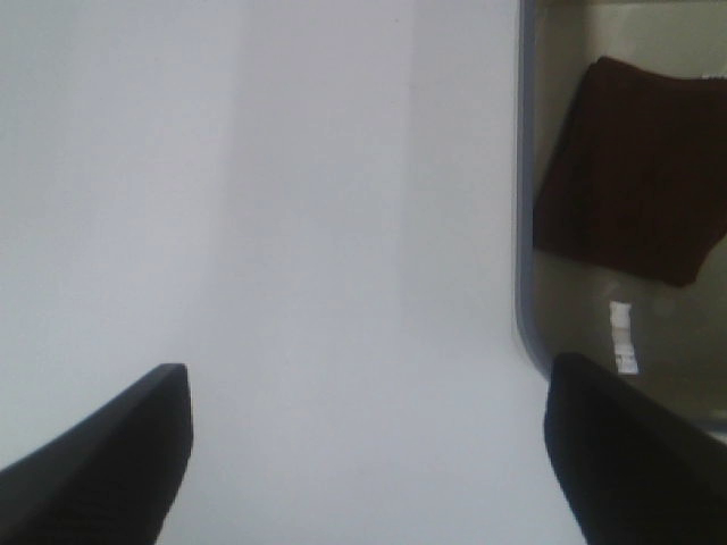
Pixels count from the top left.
jaw tips to the small white tag at (621, 335) forward along the approach axis: 11 in
